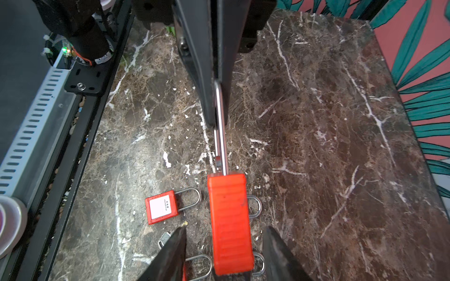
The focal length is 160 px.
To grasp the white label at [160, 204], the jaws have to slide left.
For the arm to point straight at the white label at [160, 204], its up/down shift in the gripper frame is 108 mm down.
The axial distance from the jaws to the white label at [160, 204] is 127 mm.
